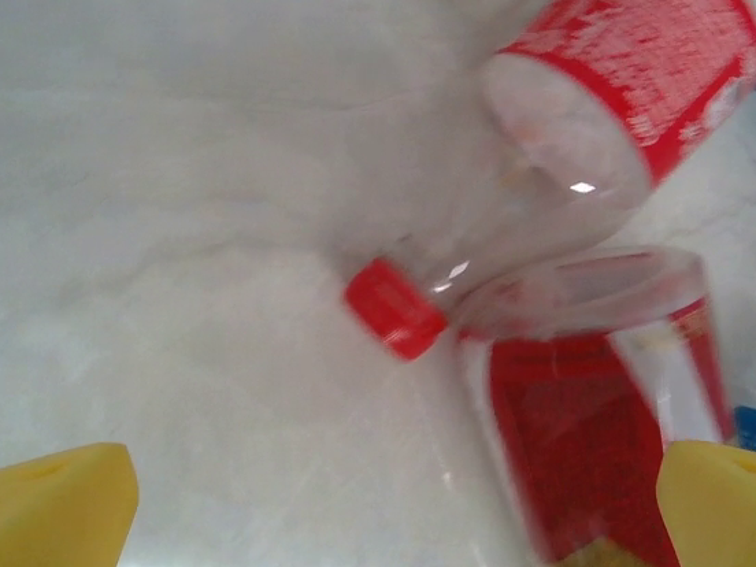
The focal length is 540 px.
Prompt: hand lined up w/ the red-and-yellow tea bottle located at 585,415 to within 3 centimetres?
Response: No.

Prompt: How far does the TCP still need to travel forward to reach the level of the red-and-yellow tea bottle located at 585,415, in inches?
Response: Approx. 1.3 inches.

